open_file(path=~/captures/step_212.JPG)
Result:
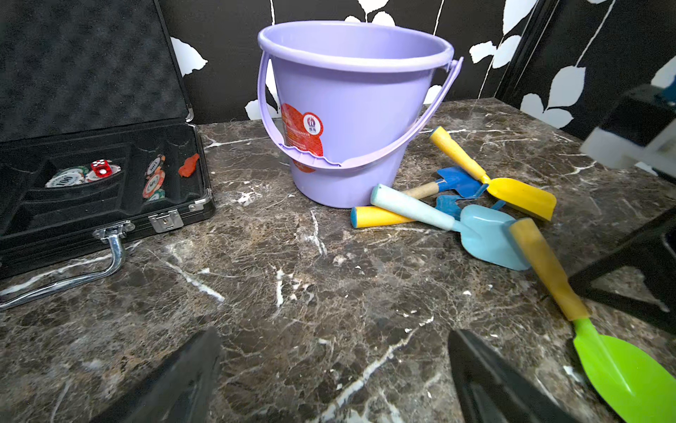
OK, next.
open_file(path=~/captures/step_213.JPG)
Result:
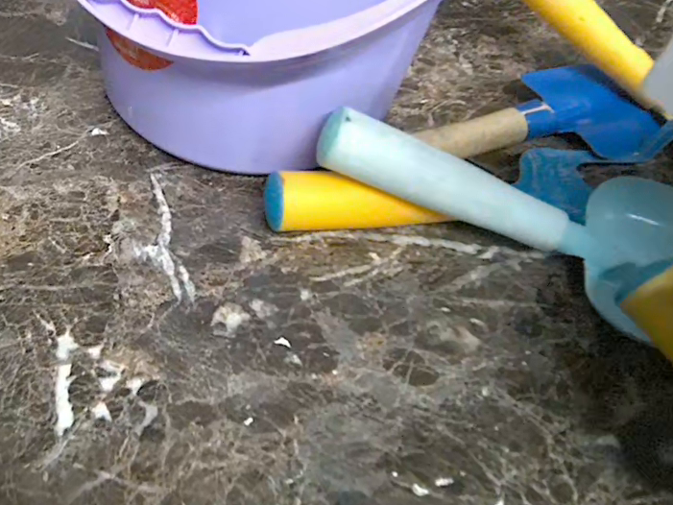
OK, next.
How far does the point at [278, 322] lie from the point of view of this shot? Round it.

Somewhere near 0.27 m.

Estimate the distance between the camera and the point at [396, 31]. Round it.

Maybe 0.28 m.

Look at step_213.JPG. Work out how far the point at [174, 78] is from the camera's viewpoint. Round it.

About 0.27 m from the camera.

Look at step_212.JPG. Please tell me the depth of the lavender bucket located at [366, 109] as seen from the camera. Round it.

That's 0.22 m.

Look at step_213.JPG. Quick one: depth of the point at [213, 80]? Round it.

It's 0.26 m away.

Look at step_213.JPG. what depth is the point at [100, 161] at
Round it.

Looks like 0.30 m.

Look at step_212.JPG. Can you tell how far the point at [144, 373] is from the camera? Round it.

That's 0.18 m.

